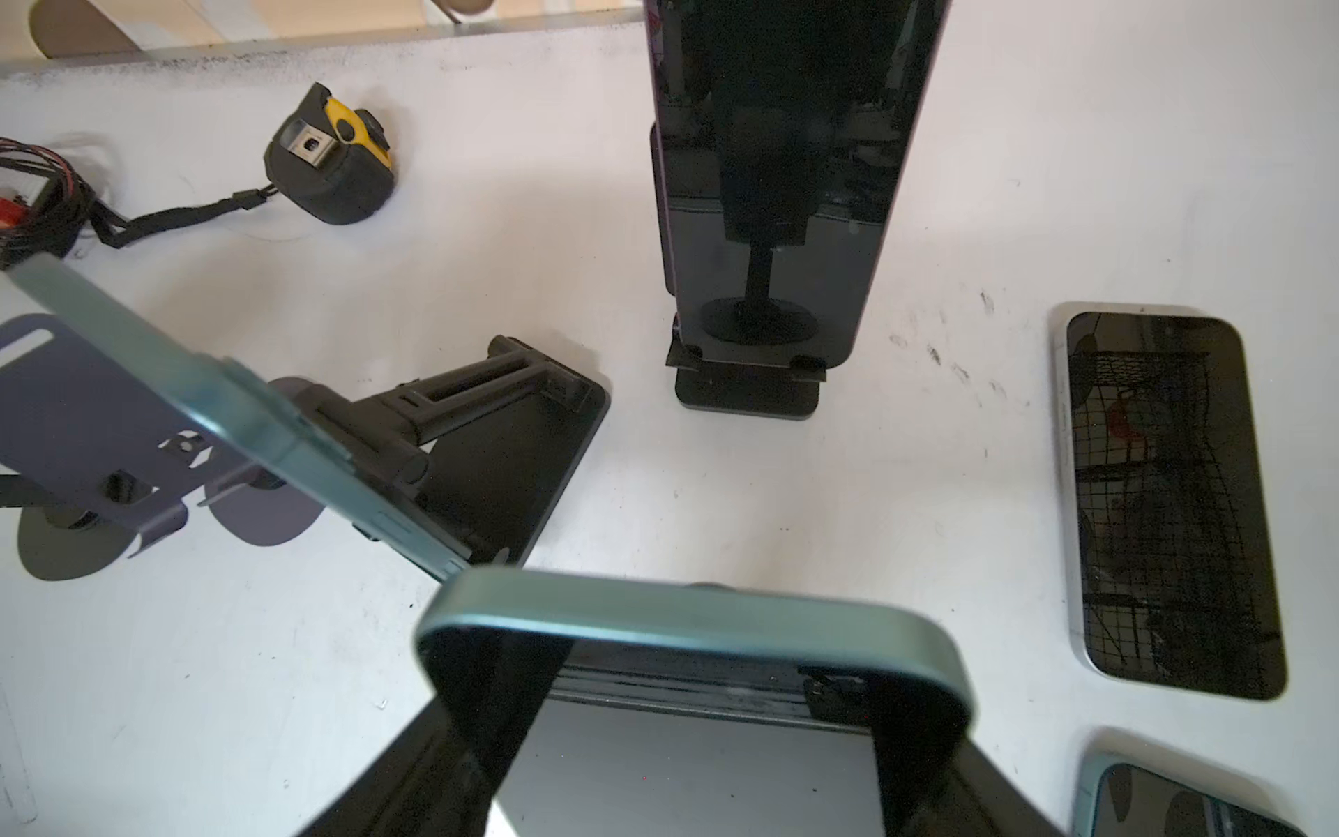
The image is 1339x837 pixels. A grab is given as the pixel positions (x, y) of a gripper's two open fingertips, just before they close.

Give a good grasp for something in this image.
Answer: [[296, 225], [401, 121]]

